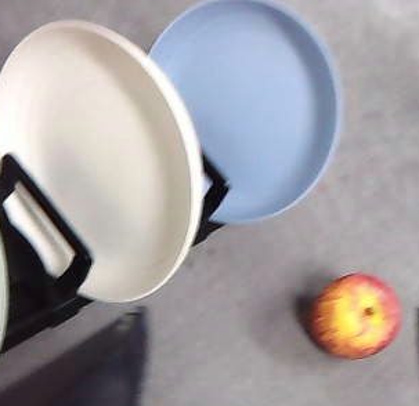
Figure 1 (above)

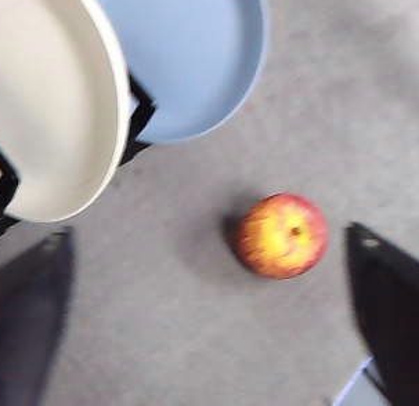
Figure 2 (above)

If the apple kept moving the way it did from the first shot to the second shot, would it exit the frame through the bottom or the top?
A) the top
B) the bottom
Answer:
A) the top
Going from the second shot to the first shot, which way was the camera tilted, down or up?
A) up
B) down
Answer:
A) up
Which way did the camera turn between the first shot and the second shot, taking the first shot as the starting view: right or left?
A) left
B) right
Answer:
B) right
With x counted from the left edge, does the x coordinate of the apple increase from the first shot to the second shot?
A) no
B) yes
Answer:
A) no
